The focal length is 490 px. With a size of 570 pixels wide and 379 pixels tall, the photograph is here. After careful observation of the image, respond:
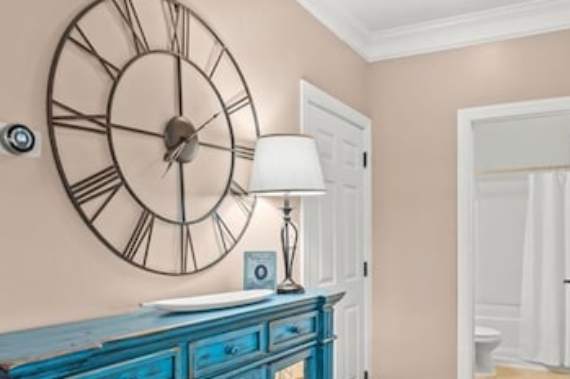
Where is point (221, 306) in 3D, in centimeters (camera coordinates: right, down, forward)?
(-21, 41, 171)

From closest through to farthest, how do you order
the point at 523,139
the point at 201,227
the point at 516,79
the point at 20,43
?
the point at 20,43
the point at 201,227
the point at 516,79
the point at 523,139

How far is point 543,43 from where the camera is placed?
10.1ft

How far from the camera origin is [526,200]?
478 centimetres

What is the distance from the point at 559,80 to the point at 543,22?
0.39 metres

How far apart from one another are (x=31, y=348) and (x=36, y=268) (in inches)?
14.5

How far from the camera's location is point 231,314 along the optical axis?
164 cm

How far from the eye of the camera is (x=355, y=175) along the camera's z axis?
3.42 m

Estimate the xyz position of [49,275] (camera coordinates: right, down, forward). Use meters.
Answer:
(-0.69, 0.26, 1.52)

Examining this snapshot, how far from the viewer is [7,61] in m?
1.49

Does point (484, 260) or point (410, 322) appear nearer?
point (410, 322)

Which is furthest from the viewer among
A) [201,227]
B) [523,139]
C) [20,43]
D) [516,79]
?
[523,139]

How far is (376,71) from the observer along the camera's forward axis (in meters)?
3.67

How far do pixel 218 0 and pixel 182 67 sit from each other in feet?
1.44

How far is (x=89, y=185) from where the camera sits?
165 centimetres

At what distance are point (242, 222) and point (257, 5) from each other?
1077mm

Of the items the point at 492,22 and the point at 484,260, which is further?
the point at 484,260

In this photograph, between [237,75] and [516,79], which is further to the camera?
[516,79]

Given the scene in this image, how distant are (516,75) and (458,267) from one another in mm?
1312

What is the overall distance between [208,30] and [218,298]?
1127mm

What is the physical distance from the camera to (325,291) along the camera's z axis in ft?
7.54

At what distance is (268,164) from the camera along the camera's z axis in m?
2.17

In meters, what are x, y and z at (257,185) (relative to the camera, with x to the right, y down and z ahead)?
(-0.11, -0.01, 2.17)
